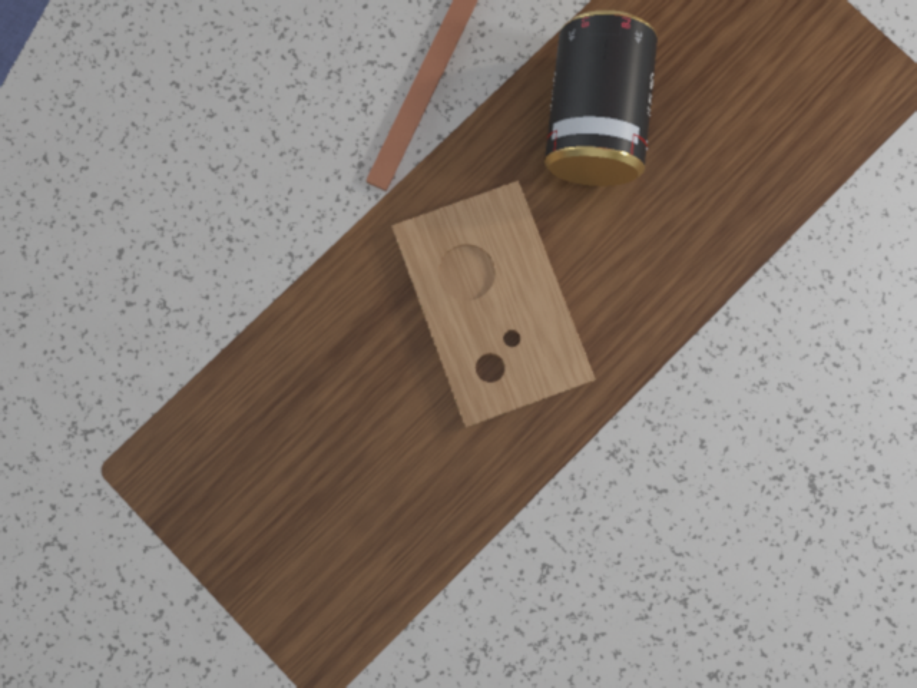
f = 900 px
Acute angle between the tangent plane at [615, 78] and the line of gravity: 84 degrees
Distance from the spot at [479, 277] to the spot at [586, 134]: 13.4 centimeters
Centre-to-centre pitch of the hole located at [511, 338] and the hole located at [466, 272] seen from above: 6.1 centimeters
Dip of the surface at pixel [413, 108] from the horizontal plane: 1 degree
